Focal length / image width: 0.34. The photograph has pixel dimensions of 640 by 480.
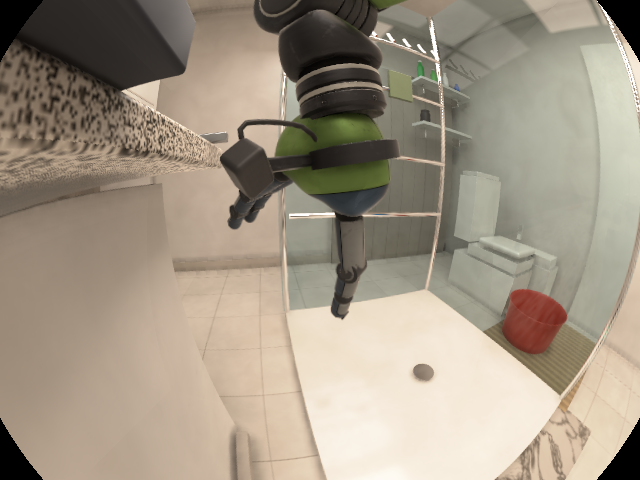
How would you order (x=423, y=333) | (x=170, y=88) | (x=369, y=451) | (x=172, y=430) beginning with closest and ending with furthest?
(x=172, y=430)
(x=369, y=451)
(x=423, y=333)
(x=170, y=88)

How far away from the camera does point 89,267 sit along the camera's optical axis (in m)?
0.138

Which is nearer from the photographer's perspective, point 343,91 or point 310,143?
point 343,91

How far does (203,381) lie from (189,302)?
1.128 m

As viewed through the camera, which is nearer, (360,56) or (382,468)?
(360,56)

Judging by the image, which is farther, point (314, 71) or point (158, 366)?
point (158, 366)

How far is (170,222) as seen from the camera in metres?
1.703

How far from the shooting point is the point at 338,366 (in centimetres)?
86.0

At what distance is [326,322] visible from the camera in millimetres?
1179

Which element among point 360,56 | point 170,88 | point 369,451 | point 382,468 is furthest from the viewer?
point 170,88

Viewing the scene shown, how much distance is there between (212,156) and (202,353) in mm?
1005

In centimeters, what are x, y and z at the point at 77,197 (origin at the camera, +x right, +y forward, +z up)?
(-24.0, 11.9, 4.2)

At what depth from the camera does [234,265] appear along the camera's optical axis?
192.2cm

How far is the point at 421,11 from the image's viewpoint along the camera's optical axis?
1176mm

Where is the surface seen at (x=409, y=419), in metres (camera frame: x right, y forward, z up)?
(0.322, 0.563, -0.647)

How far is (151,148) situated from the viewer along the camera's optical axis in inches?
5.19

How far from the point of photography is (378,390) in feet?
2.353

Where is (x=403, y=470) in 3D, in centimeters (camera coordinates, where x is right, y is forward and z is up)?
(25.4, 37.0, -70.2)

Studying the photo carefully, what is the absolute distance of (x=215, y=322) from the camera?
1.167 metres

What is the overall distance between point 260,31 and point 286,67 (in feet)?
7.594

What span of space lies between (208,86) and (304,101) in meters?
2.081

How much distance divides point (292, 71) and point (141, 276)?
0.327 m

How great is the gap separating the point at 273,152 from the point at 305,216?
3.258 ft
